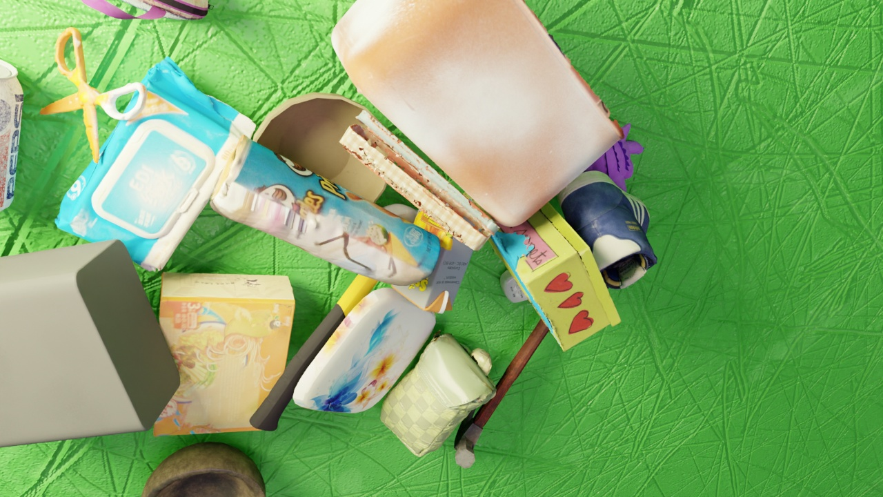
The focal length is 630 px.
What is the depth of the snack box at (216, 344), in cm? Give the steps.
Opposite edges: (221, 273), (221, 432)
Physical span across the line of sight ≈ 19.2 cm
Span in the image = 432 - 273 = 159 px
Distance = focal length × physical span / span in the image = 630 × 19.2 / 159 = 76.1 cm
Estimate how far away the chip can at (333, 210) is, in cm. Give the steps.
Opposite edges: (226, 169), (432, 272)
Physical span across the line of sight ≈ 23.6 cm
Span in the image = √((432 - 226)² + (272 - 169)²) = 230 px
Distance = focal length × physical span / span in the image = 630 × 23.6 / 230 = 64.6 cm
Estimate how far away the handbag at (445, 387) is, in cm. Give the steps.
Opposite edges: (394, 433), (482, 349)
Physical span across the line of sight ≈ 17.3 cm
Span in the image = √((482 - 394)² + (433 - 349)²) = 122 px
Distance = focal length × physical span / span in the image = 630 × 17.3 / 122 = 89.3 cm
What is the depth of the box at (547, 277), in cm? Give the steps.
Opposite edges: (525, 222), (594, 334)
Physical span across the line of sight ≈ 15.4 cm
Span in the image = √((594 - 525)² + (334 - 222)²) = 132 px
Distance = focal length × physical span / span in the image = 630 × 15.4 / 132 = 73.5 cm
